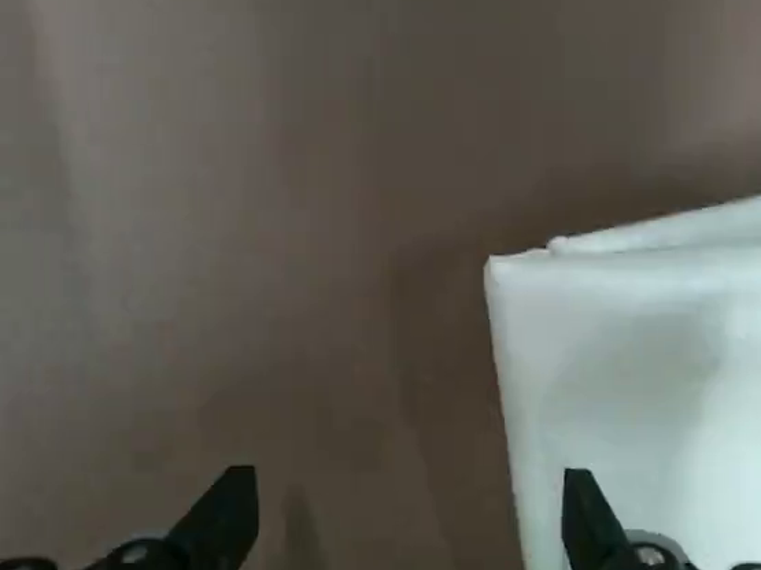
Q1. is the cloth at (687,355) more right than the gripper fingers
A1. Yes.

Q2. Up-down offset from the TCP line to the cloth at (687,355), per the wrist camera?
A2. Up by 1.4 in.

Q3. What advance is still needed to bring the fingertips level with the cloth at (687,355)?
A3. About 0.4 in.

